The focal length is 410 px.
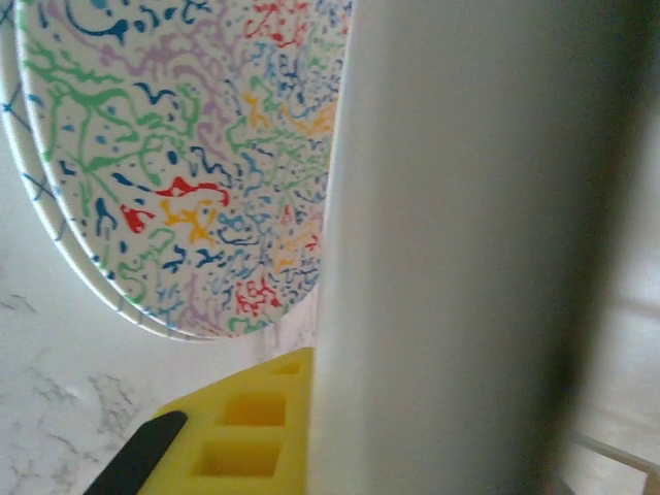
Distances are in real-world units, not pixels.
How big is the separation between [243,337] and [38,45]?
18.7 cm

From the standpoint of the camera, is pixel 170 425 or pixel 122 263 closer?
pixel 170 425

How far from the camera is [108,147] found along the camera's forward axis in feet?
0.435

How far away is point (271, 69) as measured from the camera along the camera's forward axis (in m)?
0.194

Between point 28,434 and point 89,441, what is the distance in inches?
1.13

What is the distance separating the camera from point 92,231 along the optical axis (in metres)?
0.129

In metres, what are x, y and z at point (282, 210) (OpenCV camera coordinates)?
(-0.027, -0.020, 0.232)

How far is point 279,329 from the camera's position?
11.60 inches

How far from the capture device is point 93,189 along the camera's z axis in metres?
0.129

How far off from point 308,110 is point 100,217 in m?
0.137

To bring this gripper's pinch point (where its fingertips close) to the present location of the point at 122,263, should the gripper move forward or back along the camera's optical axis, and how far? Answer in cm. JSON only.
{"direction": "forward", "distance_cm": 4.7}

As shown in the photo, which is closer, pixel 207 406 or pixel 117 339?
pixel 207 406

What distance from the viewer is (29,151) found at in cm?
11.2

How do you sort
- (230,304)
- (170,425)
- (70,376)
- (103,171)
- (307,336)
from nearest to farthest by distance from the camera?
1. (170,425)
2. (103,171)
3. (70,376)
4. (230,304)
5. (307,336)

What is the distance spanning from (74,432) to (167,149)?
0.393 ft

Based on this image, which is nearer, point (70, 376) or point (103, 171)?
point (103, 171)

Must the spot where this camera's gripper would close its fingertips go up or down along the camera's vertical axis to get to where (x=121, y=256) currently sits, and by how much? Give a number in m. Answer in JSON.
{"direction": "up", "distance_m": 0.026}

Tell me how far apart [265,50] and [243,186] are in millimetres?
64

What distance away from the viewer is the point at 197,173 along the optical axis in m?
0.170

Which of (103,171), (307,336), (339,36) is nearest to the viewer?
(103,171)

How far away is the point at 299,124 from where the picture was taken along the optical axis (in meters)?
0.227

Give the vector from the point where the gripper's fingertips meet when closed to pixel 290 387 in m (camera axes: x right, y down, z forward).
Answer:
(-0.008, -0.004, -0.023)

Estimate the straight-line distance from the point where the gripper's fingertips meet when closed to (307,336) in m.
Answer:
0.251

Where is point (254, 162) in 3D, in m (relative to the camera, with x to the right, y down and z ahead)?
(-0.037, -0.041, 0.200)

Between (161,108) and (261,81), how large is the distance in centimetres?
5.8

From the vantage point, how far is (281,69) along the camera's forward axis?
7.89 inches

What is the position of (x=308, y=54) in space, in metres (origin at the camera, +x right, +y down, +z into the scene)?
(-0.011, -0.104, 0.218)
